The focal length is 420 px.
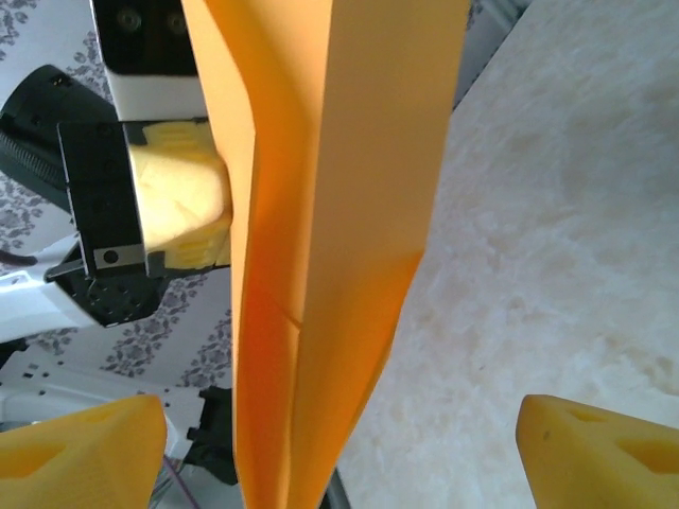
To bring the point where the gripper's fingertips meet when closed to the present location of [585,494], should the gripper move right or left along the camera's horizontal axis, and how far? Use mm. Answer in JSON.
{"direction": "right", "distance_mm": 41}

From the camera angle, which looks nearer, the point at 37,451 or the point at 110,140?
the point at 37,451

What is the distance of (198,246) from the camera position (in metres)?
0.135

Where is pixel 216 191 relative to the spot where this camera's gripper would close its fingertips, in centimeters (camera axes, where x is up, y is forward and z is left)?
(5.4, 2.4, 3.5)

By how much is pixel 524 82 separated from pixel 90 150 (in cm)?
57.6

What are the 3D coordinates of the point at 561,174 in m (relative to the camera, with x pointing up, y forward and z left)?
(0.088, 0.429, -0.230)

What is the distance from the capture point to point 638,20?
0.457m

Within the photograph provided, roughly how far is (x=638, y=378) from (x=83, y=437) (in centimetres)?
32.3

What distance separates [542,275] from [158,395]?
0.411m

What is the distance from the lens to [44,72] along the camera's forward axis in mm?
225

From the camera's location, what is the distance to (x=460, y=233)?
513mm

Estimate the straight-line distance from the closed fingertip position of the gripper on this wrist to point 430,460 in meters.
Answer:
0.327

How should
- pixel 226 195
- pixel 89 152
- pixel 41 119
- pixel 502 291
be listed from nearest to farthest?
pixel 226 195
pixel 89 152
pixel 41 119
pixel 502 291

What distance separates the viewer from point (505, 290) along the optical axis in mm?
409

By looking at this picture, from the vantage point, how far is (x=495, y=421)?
34.3 centimetres

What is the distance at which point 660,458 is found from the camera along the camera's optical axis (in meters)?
0.071

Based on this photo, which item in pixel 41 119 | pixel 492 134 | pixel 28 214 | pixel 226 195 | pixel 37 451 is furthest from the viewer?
pixel 28 214

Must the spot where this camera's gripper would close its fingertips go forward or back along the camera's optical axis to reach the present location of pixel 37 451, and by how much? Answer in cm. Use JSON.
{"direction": "back", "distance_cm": 2.3}

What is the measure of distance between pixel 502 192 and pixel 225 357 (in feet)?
1.921

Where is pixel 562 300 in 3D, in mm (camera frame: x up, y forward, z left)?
(-35, 352, -189)

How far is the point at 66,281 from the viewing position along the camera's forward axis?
0.287 meters

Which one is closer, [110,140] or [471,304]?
[110,140]

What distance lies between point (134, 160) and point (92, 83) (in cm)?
62.3

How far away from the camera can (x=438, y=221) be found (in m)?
0.566

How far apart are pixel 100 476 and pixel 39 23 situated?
0.734 m

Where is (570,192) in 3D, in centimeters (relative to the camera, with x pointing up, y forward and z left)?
(6.5, 40.7, -22.6)

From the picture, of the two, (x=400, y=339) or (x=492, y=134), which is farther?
(x=492, y=134)
